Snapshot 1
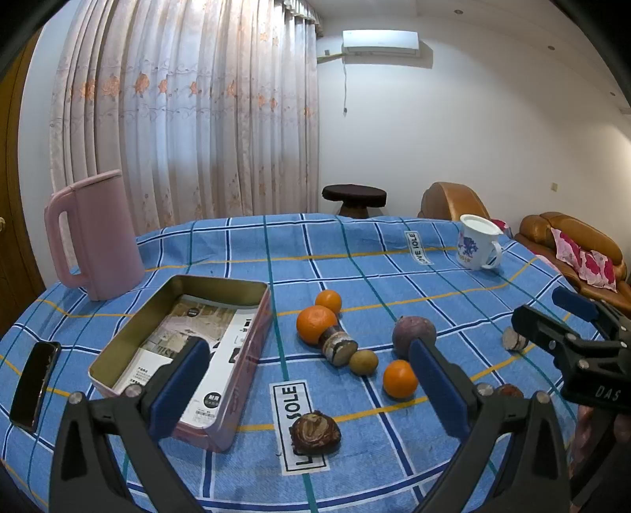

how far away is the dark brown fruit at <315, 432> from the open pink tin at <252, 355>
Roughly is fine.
approx. 0.10 m
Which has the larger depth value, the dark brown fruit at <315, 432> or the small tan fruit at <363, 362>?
the small tan fruit
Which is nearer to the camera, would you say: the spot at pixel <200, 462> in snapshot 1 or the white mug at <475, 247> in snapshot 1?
the spot at pixel <200, 462> in snapshot 1
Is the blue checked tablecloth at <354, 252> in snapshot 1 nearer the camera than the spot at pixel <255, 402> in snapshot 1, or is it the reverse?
the spot at pixel <255, 402> in snapshot 1
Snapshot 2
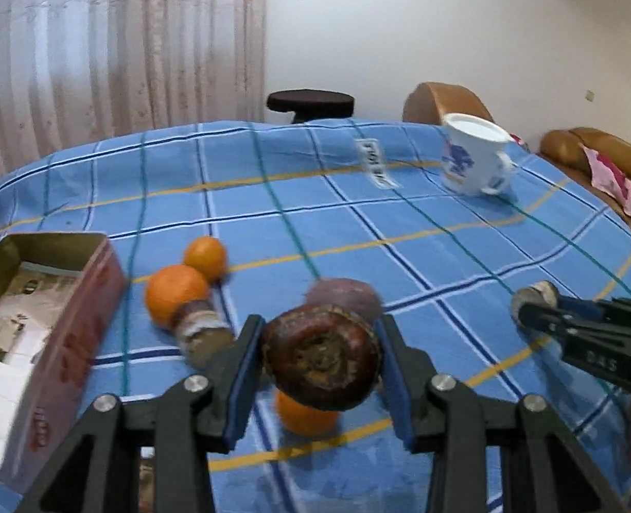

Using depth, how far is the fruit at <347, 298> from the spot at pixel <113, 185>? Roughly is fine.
approx. 0.34 m
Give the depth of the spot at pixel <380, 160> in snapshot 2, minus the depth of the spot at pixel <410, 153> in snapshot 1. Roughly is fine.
-1.71 m
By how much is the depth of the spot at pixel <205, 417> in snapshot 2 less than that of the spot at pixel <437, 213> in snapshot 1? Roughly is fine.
1.40 m
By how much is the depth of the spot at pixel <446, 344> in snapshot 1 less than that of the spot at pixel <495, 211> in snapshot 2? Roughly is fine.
0.11 m
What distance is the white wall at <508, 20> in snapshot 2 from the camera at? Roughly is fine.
approx. 1.59 m
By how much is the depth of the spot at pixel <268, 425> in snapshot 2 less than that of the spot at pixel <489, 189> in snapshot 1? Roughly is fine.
1.80 m
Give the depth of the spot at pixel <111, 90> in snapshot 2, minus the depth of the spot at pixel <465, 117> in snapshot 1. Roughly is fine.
-0.76 m
